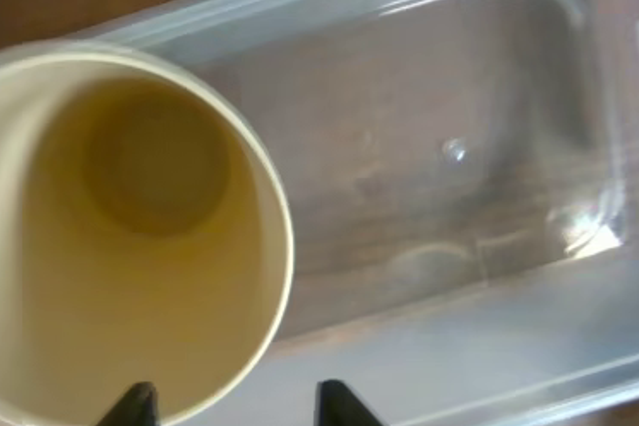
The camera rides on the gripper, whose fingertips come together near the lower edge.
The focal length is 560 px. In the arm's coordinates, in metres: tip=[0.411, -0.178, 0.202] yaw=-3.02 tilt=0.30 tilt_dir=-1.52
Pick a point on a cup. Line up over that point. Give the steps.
Cup: at (11, 296)
Spot straight below the gripper: (236, 343)
Offset right in the image ≈ -0.061 m
Offset up in the image ≈ 0.001 m
Image right, in the arm's axes = (cos(yaw), sin(yaw)) = (cos(-3.02), sin(-3.02)) = (-0.993, -0.121)
Image up, in the arm's axes = (-sin(yaw), cos(yaw)) = (0.121, -0.993)
Move = offset right * image right + offset up * image up = -0.061 * (-0.993, -0.121) + 0.001 * (0.121, -0.993) = (0.061, 0.006) m
New position = tip + move = (0.411, -0.178) + (0.061, 0.006) = (0.472, -0.172) m
Length of the move = sqrt(0.061^2 + 0.006^2) = 0.061 m
Lined up before moving (within 0.02 m)? 0.061 >= 0.02, so no
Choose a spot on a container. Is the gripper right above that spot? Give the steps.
Container: at (533, 286)
Spot straight below the gripper: (236, 343)
Offset right in the image ≈ 0.165 m
Offset up in the image ≈ -0.038 m, ignoring height (the point only appears above the landing spot because of the viewpoint)
Image right, in the arm's axes = (cos(yaw), sin(yaw)) = (cos(-3.02), sin(-3.02)) = (-0.993, -0.121)
Image up, in the arm's axes = (-sin(yaw), cos(yaw)) = (0.121, -0.993)
Move = offset right * image right + offset up * image up = 0.165 * (-0.993, -0.121) + (-0.038) * (0.121, -0.993) = (-0.168, 0.018) m
New position = tip + move = (0.411, -0.178) + (-0.168, 0.018) = (0.243, -0.160) m
Length of the move = sqrt((-0.168)^2 + 0.018^2) = 0.169 m
Lined up (within 0.02 m)? 0.169 >= 0.02, so no
